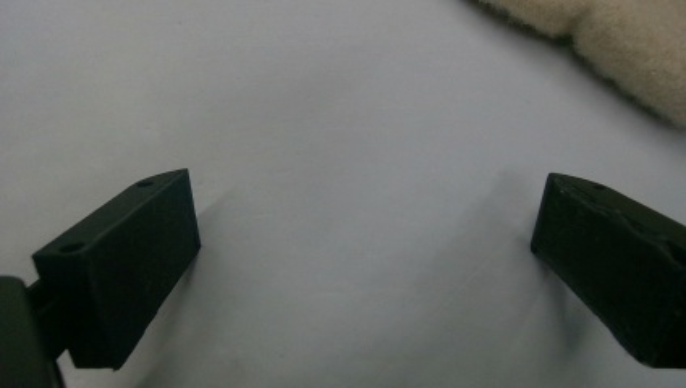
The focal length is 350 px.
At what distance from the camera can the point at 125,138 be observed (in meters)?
0.11

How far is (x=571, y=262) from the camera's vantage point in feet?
0.25

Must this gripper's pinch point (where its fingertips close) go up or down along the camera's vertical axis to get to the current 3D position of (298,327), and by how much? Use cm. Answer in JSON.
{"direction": "down", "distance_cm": 3.2}

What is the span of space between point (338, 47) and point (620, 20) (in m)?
0.10

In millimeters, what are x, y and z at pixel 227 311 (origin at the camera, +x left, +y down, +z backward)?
(30, 30, -90)

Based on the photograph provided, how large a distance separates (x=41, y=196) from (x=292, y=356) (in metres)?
0.09

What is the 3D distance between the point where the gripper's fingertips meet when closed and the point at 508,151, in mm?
46

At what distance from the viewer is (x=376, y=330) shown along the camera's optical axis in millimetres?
89

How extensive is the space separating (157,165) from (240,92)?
0.117ft

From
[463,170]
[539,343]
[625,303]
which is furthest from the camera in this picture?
[463,170]

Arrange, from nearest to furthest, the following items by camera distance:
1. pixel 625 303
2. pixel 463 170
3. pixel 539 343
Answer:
1. pixel 625 303
2. pixel 539 343
3. pixel 463 170

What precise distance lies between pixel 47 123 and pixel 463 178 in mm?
133

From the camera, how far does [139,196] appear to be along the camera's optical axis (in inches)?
2.81

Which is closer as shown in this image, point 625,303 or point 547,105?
point 625,303

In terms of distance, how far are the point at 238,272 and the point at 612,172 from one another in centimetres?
11.9

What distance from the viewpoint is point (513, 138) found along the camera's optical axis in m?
0.12

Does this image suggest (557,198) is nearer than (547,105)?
Yes

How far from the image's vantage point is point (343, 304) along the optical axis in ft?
0.30

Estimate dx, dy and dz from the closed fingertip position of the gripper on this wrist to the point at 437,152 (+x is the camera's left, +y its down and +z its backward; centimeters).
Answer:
(-2.0, -1.5, 0.0)

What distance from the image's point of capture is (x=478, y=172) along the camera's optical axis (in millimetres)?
109

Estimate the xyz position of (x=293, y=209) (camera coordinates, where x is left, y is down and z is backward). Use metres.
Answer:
(0.014, 0.004, -0.102)

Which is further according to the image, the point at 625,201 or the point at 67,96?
the point at 67,96

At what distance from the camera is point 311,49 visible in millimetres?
128

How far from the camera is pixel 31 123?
0.11 metres

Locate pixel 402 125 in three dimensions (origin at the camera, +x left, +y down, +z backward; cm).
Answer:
(-1.9, -2.3, -11.6)

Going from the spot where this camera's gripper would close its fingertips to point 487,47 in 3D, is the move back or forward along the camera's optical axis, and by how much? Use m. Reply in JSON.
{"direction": "forward", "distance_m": 0.020}

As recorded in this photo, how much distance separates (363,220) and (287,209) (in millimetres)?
22
